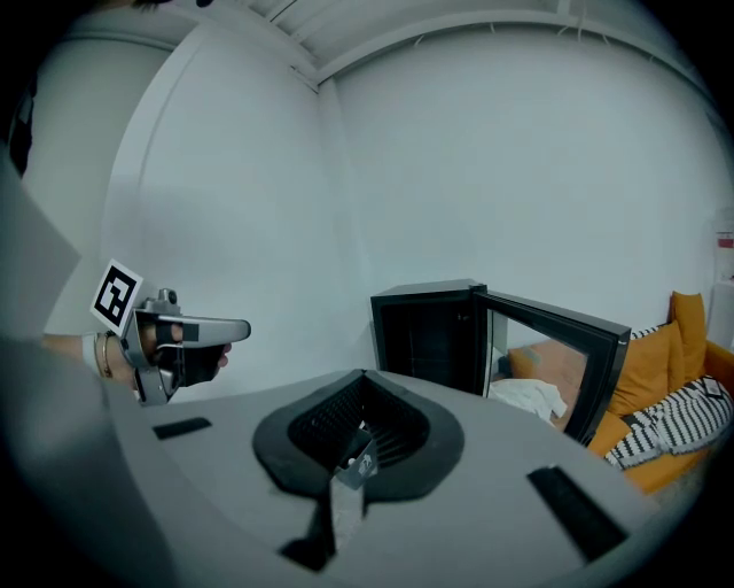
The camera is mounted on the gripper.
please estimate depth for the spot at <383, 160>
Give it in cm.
Around 84.4 cm
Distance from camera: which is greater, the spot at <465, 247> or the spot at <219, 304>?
The spot at <465, 247>
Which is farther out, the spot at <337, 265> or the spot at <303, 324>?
The spot at <337, 265>
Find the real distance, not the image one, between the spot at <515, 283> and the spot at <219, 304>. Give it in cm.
Around 117.4 cm
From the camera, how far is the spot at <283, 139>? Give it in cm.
Around 68.2 cm
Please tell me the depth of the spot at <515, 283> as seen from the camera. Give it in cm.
Around 65.6 cm
